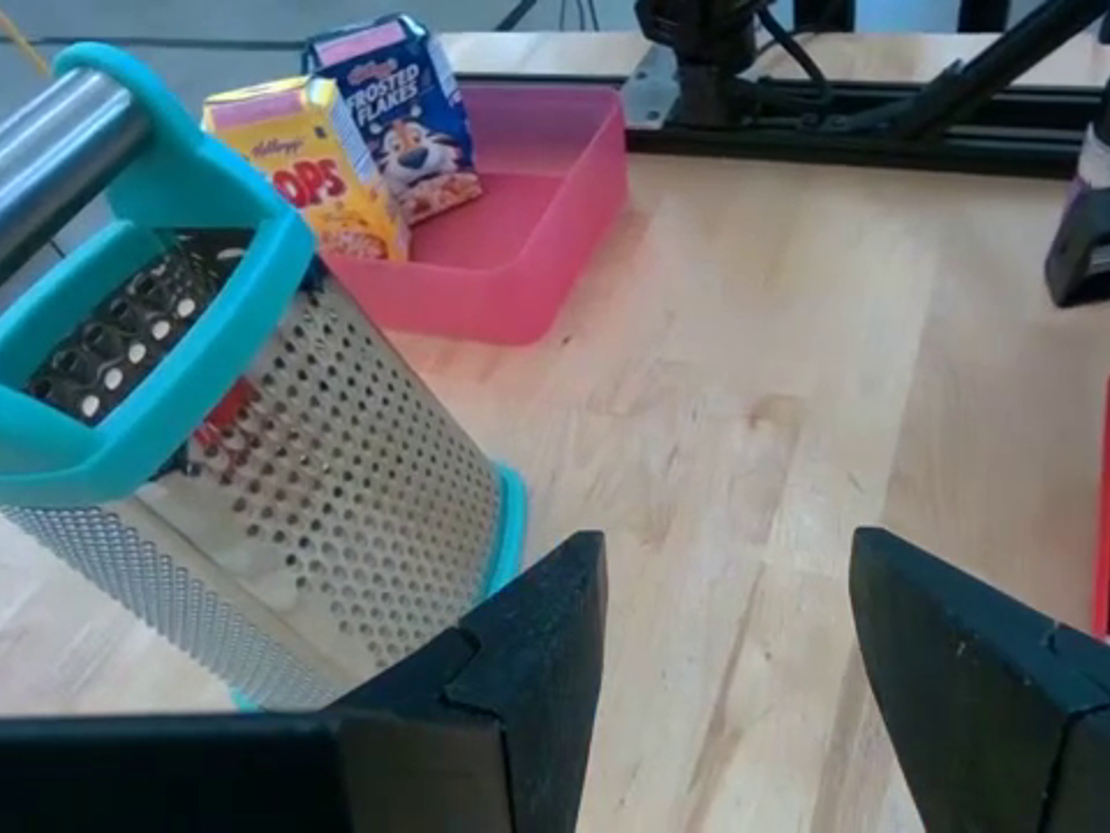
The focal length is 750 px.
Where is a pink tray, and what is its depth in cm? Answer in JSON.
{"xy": [459, 308], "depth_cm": 43.6}
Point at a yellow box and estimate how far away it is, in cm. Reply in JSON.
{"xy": [285, 123], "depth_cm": 43.3}
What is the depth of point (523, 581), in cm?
8.6
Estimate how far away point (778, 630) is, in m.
0.319
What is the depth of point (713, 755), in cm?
29.3
